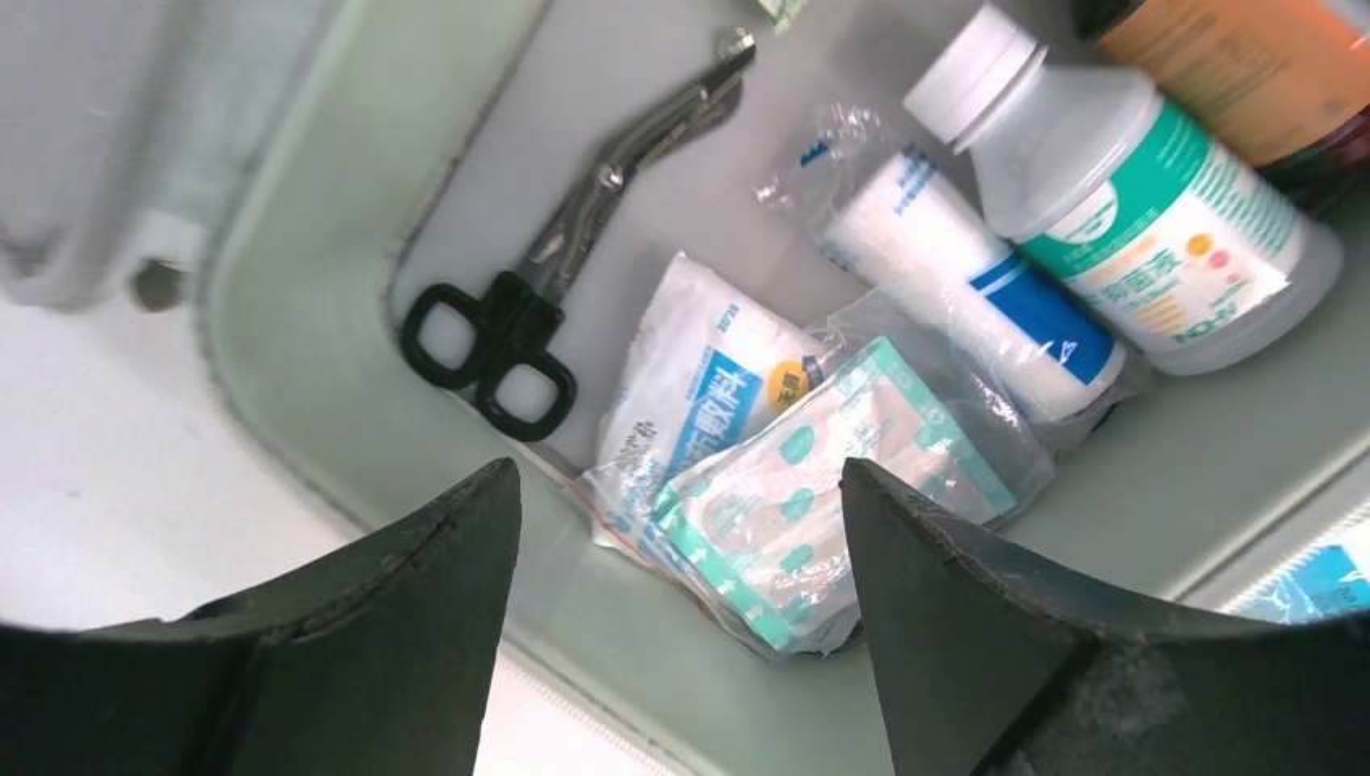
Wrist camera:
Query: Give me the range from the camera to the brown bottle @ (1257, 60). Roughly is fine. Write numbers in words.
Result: One hundred forty-four millimetres
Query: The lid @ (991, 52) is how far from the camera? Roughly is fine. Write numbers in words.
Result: One hundred fifty-eight millimetres
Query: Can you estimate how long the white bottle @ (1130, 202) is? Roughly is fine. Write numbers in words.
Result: Ninety-nine millimetres
